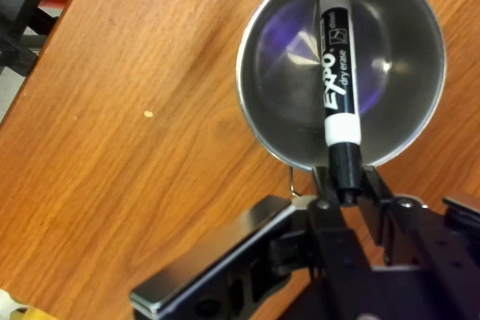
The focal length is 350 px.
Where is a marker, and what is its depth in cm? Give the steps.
Pixel: (338, 74)
Endpoints: (322, 96), (357, 94)
Span in the image = sqrt((357 - 322)**2 + (96 - 94)**2) = 35 px
Real span ~ 1.7 cm
Depth = focal length * real span / span in the image = 350 * 1.7 / 35 = 17.0 cm
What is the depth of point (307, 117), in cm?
21.9
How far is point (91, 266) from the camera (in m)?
0.27
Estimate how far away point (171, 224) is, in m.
0.26
